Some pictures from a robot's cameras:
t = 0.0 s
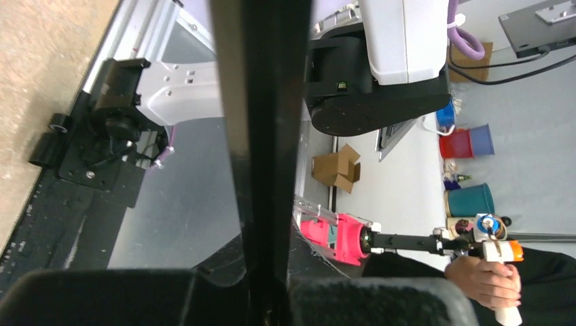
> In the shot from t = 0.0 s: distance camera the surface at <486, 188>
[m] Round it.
Looks like 2.2m.
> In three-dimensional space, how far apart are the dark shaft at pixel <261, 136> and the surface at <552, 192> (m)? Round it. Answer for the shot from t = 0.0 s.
Straight line: 2.7m.
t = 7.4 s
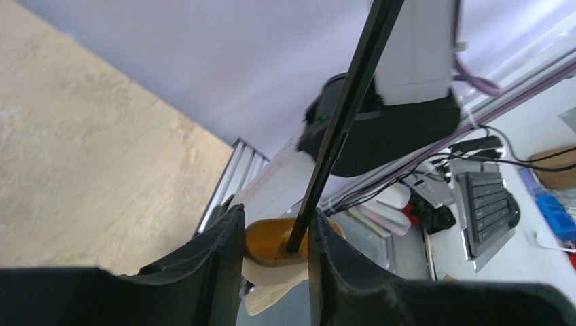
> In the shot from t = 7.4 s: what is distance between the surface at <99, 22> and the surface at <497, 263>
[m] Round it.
2.7m
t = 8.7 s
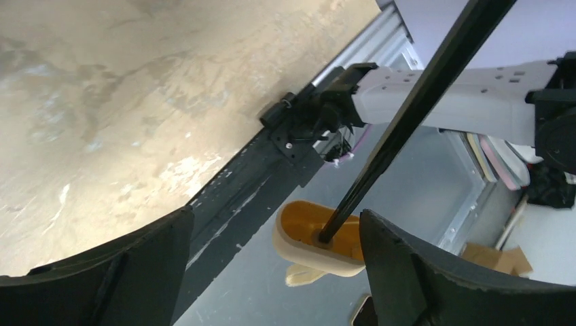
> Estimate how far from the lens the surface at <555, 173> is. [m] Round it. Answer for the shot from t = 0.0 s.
Somewhere near 2.1m.
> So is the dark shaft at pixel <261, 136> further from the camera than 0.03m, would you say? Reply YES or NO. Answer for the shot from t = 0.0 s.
YES.
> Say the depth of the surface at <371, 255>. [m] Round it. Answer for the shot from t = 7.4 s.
0.8m, roughly.
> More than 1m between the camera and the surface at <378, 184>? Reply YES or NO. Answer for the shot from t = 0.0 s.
YES.
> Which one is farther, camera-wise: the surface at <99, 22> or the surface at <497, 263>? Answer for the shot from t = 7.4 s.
The surface at <497, 263> is farther.
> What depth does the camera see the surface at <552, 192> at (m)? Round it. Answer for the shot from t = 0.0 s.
Around 2.0m.
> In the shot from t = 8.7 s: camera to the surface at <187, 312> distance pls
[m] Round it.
It's roughly 0.4m from the lens.
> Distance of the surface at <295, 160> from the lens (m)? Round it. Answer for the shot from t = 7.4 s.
Roughly 0.3m.
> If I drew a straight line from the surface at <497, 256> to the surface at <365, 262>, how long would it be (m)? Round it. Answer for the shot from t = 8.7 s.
I get 2.3m.
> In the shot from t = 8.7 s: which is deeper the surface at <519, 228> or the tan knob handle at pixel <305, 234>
The surface at <519, 228> is further.
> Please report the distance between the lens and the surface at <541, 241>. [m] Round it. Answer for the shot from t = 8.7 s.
2.2m or so.
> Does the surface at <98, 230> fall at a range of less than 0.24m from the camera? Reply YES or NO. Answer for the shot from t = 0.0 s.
NO.
